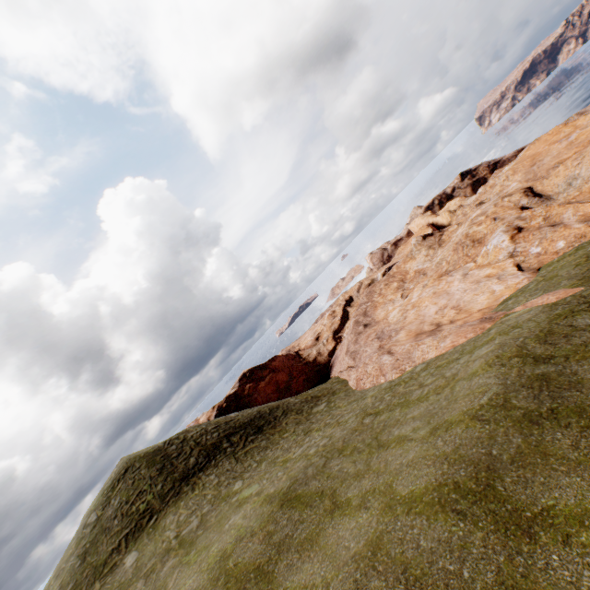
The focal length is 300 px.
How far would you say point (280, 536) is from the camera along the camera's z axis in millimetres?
10023

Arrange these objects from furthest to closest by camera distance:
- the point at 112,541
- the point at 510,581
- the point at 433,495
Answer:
the point at 112,541, the point at 433,495, the point at 510,581

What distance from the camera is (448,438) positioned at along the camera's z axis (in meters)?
8.88

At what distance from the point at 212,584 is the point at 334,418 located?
12.1 meters

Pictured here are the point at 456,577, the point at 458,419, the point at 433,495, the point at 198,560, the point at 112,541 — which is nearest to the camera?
the point at 456,577

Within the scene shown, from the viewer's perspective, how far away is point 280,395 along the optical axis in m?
41.2

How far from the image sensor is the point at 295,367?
45.9m

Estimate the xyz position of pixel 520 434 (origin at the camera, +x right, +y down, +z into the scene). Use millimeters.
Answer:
(5820, 3606, 7617)

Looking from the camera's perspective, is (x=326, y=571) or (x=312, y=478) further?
(x=312, y=478)

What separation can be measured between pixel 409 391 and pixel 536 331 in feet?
21.3

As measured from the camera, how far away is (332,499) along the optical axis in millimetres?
10594

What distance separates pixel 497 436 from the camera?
25.9 ft

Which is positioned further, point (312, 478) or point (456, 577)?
point (312, 478)

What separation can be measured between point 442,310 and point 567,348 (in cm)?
1429

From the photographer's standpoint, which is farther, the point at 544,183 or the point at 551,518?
the point at 544,183

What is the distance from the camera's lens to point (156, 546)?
17.1 m

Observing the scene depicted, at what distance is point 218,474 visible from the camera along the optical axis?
20.8 metres

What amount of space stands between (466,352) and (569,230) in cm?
1255

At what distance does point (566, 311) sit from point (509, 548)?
1024 centimetres

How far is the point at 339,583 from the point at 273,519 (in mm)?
5535

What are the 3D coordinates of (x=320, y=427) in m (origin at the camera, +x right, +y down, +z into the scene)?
(1.75, 9.13, 20.36)

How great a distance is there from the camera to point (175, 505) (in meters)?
19.5

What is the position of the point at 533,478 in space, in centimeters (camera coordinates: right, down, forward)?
(522, 403, 646)
